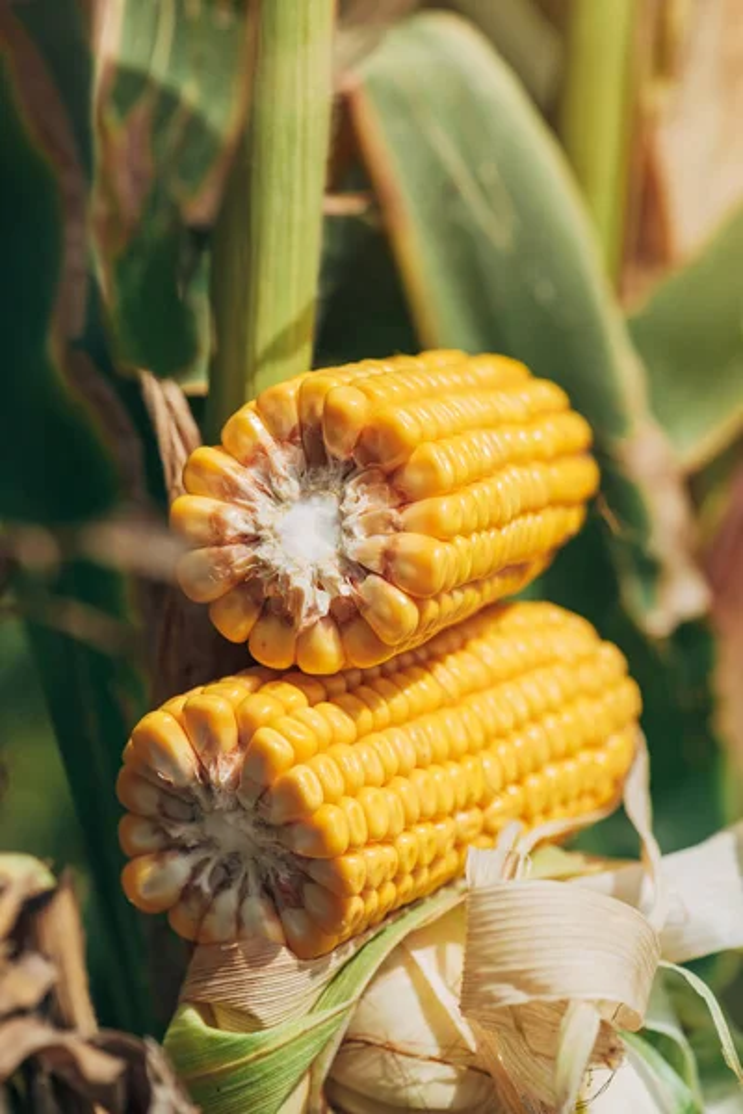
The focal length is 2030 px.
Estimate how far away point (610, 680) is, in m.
0.452
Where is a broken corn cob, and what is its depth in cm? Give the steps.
Location: (366, 775)
Edges: (125, 867), (634, 686)
Size in the image = √((634 − 125)² + (867 − 686)²) = 540 px
Physical size ≈ 10.2 cm
Distance from the camera = focal length × physical size ÷ size in the image = 2030 × 10.2 ÷ 540 = 38.3 cm
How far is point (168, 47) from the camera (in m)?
0.463
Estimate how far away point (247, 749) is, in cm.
36.9
